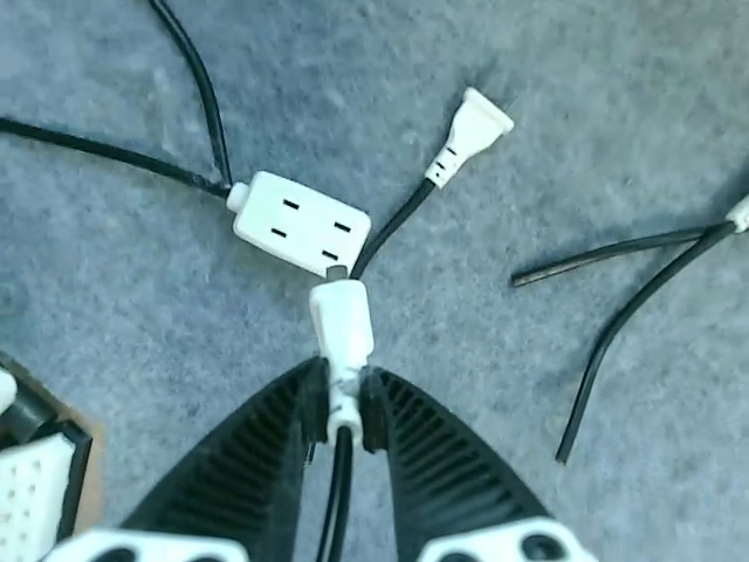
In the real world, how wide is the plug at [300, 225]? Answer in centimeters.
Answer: 3.0 cm.
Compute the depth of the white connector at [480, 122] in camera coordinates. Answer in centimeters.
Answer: 21.1 cm.
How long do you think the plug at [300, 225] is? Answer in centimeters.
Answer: 5.9 cm.
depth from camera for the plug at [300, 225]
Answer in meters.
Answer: 0.208 m.
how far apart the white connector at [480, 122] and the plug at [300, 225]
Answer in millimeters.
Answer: 83 mm.
